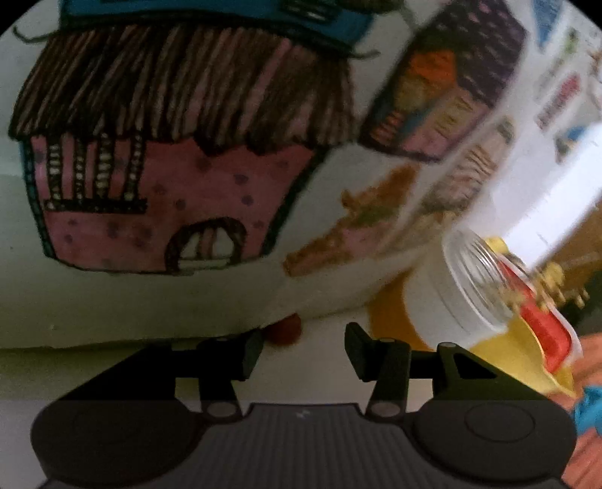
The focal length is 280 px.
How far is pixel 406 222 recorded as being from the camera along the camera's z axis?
123 millimetres

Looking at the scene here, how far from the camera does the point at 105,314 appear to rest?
0.263 ft

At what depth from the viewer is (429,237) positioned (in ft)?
0.546

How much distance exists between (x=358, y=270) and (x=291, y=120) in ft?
0.335

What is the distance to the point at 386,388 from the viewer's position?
7.0cm

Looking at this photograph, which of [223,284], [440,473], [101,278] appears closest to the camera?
[440,473]

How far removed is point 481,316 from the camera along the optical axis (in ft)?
0.503

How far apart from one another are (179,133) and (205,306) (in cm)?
7.0

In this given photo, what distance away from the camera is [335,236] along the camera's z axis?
9.9cm

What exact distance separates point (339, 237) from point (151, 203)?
0.065 m

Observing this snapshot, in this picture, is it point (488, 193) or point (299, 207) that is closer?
point (299, 207)

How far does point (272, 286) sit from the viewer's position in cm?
11.0

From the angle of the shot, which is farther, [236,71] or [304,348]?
[304,348]

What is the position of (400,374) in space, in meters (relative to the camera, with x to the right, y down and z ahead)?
(0.030, 0.036, 0.079)

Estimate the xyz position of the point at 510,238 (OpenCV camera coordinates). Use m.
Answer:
(0.327, -0.036, 0.351)

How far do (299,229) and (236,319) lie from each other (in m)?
0.056

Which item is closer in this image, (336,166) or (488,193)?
(336,166)

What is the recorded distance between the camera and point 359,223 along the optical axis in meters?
0.098

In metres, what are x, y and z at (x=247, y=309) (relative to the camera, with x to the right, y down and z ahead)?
(-0.024, 0.021, 0.117)

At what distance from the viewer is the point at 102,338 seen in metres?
0.087

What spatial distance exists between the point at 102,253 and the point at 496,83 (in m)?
0.135

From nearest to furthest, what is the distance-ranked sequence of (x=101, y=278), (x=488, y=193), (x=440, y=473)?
(x=440, y=473)
(x=101, y=278)
(x=488, y=193)

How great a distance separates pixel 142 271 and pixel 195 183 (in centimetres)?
3.5
